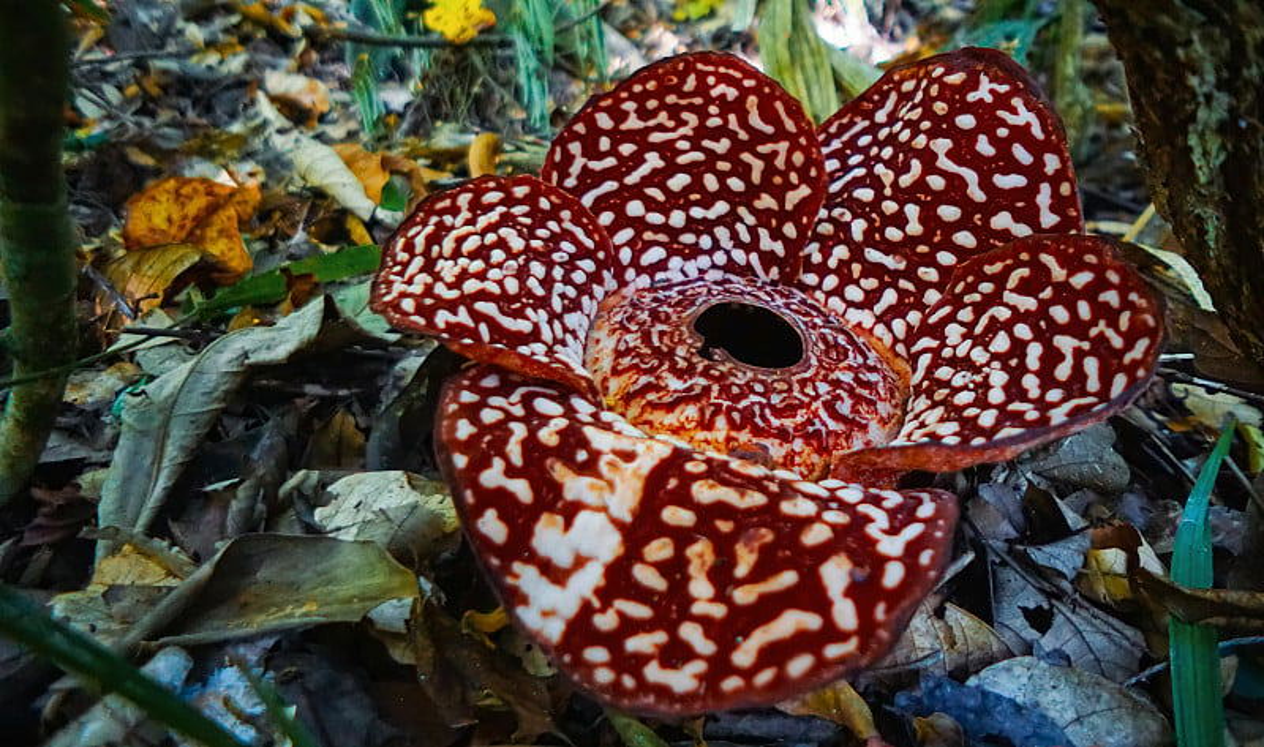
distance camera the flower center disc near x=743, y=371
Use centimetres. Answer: 78.2
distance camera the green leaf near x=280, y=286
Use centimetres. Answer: 104.2
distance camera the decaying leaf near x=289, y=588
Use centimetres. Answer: 74.9
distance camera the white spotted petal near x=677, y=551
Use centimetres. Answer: 63.2
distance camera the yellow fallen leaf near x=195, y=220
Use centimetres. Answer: 114.8
